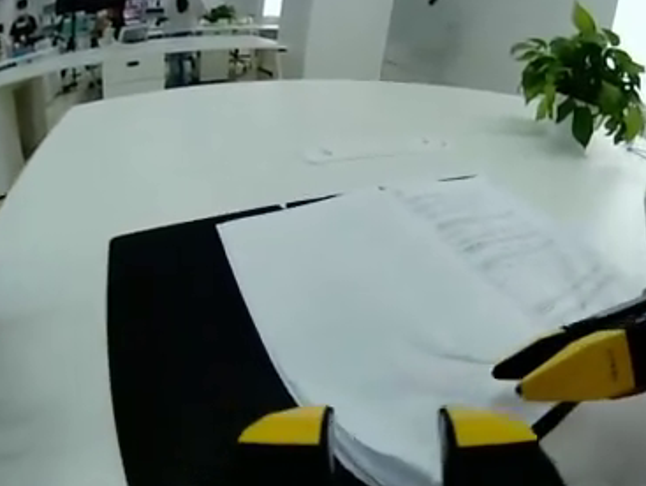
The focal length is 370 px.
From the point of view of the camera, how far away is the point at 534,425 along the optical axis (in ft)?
0.619

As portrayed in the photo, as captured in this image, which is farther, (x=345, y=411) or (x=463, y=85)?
(x=463, y=85)

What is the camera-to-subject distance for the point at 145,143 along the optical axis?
542 mm

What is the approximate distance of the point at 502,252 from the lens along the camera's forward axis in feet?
1.089

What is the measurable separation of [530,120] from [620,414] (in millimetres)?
1040

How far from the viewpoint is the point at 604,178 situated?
61.1 centimetres

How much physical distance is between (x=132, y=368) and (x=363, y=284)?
0.185 meters

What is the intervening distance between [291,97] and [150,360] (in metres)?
0.739

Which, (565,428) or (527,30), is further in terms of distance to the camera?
(527,30)

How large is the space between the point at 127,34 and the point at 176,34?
1273mm

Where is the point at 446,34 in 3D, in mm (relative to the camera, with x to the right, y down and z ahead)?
(1018, -1852, 2772)

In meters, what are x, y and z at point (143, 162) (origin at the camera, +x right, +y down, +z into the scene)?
(-0.261, -0.111, 0.480)

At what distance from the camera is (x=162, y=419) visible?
18.7 centimetres

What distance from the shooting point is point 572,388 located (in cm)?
12.3

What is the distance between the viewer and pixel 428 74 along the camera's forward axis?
3090mm

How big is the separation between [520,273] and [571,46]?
0.761m

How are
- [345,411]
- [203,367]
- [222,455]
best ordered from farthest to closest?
[203,367]
[345,411]
[222,455]

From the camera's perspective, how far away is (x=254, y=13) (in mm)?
6313

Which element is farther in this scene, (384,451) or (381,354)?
(381,354)

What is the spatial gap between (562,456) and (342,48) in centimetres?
304.1

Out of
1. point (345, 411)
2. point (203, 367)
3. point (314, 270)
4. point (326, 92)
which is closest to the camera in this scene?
point (345, 411)

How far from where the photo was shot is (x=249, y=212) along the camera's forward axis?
38.3 cm

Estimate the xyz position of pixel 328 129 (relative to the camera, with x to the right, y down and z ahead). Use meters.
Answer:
(0.006, -0.200, 0.636)
